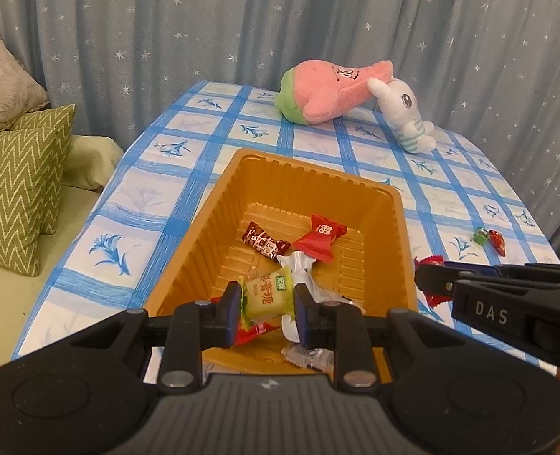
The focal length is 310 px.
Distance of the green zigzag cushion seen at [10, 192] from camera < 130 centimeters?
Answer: Yep.
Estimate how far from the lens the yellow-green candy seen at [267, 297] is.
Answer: Approximately 14.4 centimeters.
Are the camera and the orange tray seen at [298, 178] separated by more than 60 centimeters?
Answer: Nope.
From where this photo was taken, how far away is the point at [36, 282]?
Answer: Approximately 58.3 centimeters.
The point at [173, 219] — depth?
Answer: Approximately 36.5 centimeters.
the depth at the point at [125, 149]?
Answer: Approximately 92.4 centimeters.
